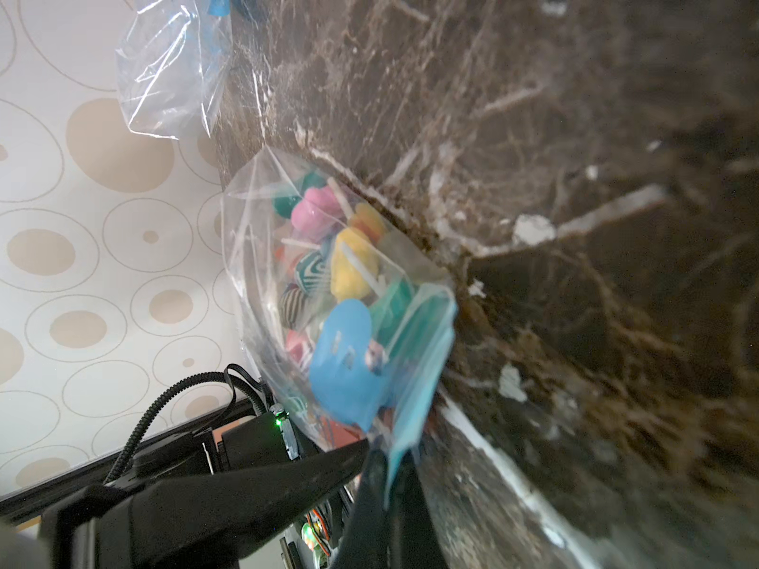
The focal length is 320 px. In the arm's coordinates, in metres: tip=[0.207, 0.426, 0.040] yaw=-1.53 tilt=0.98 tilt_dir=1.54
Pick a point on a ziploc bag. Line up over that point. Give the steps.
Ziploc bag: at (174, 52)
Going straight down, the gripper lands at: (457, 422)
Offset right in the image ≈ -0.226 m
Offset up in the image ≈ 0.129 m
Image right, in the arm's axes = (cos(yaw), sin(yaw)) = (cos(-1.53), sin(-1.53)) = (0.041, -0.999)
Image up, in the arm's axes = (-sin(yaw), cos(yaw)) = (0.999, 0.041)
Move = offset right × image right + offset up × image up = -0.226 × (0.041, -0.999) + 0.129 × (0.999, 0.041) = (0.120, 0.231) m
Target = tip + move = (0.207, 0.426) + (0.120, 0.231) = (0.327, 0.657) m
Length of the move = √(0.120² + 0.231²) = 0.260 m
Lined up before the move (within 0.02 m)? 0.260 ≥ 0.02, so no
